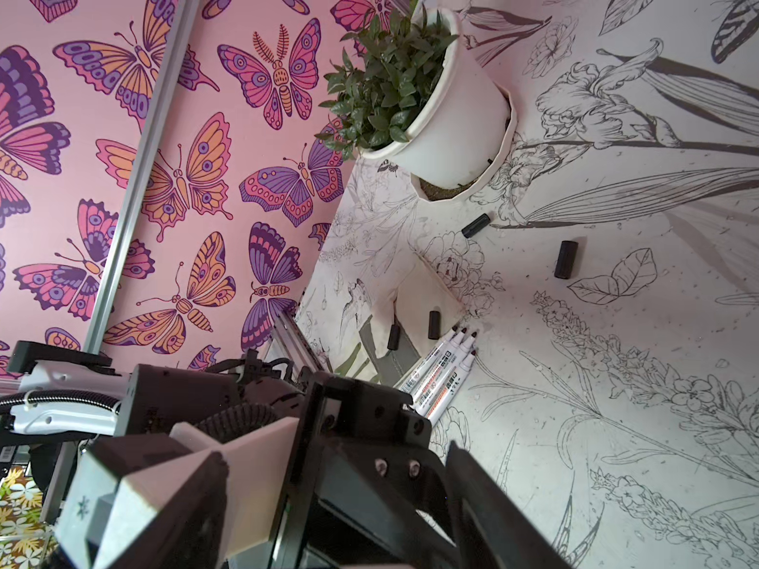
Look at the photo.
I need to move sideways to line up with the beige glove near 411,298, and the move is 118 mm to the right.
The beige glove near 411,298 lies ahead of the gripper tips, along the gripper axis, by 357 mm.
